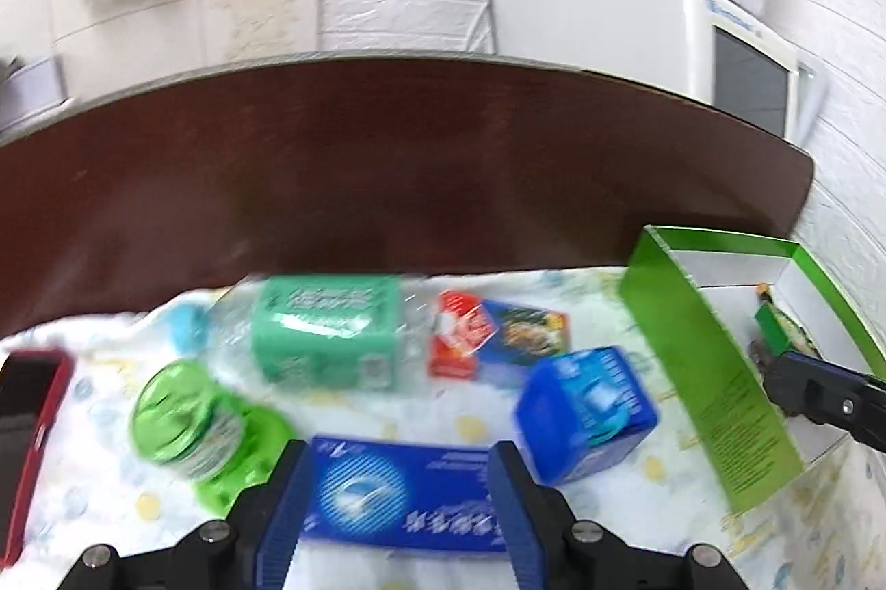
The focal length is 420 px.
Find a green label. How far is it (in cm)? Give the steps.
Position in the image: (323, 329)
Edges: (250, 333), (401, 333)
Size in pixels = 401 - 250 = 151 px
Actual size ≈ 7.8 cm
Distance from the camera = focal length × actual size / size in pixels = 420 × 7.8 / 151 = 21.7 cm
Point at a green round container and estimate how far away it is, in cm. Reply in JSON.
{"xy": [187, 424], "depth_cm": 13.7}
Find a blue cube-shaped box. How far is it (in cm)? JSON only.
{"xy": [587, 418], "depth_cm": 17.8}
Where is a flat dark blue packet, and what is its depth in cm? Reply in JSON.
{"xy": [406, 500], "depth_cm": 18.7}
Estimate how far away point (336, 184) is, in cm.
22.0
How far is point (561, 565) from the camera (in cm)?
6.9
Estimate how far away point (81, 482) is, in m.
0.19
